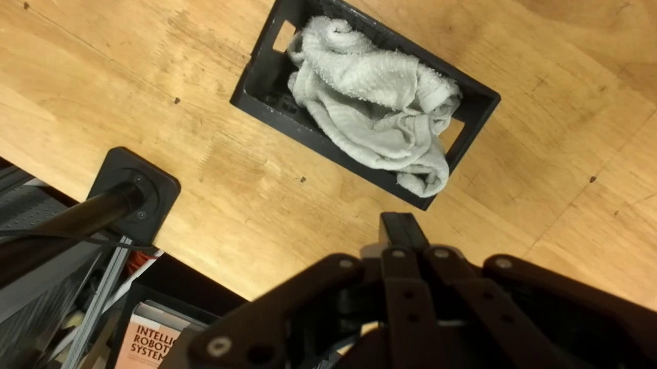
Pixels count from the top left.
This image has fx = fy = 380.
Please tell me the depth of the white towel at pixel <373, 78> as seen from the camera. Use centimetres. 23.9 centimetres
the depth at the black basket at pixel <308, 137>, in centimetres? 22.2 centimetres
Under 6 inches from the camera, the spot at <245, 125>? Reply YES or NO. NO
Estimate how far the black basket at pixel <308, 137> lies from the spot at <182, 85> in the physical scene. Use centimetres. 19.0 centimetres
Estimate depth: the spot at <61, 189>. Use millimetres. 389 millimetres
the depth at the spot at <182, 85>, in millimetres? 350 millimetres
